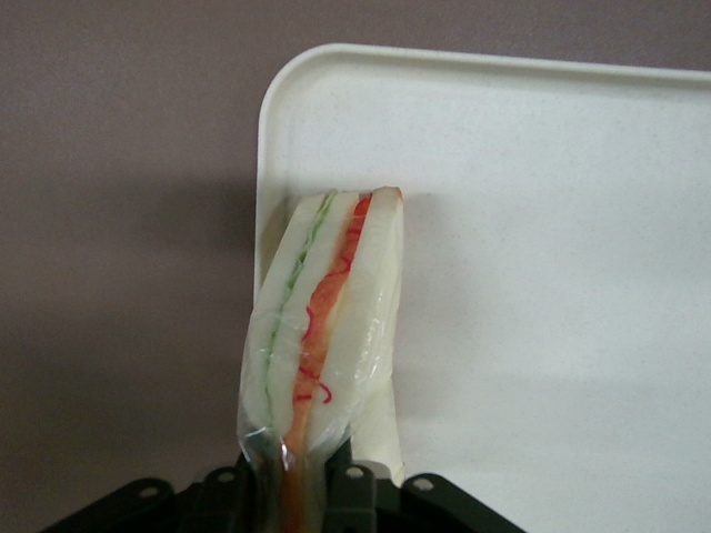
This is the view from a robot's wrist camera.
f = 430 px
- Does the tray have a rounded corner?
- Yes, its visible corner is smoothly rounded.
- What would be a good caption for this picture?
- A robot gripper holds a wrapped sandwich at the edge of a white tray.
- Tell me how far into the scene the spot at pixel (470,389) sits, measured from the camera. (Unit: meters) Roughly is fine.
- Approximately 0.22 m.
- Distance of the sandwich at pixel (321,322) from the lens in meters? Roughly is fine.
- I'd say 0.14 m.
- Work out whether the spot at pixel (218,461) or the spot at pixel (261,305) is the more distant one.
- Probably the spot at pixel (218,461).
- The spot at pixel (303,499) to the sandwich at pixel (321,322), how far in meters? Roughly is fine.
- About 0.05 m apart.
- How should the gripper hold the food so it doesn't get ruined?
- Gently, without squeezing it flat.
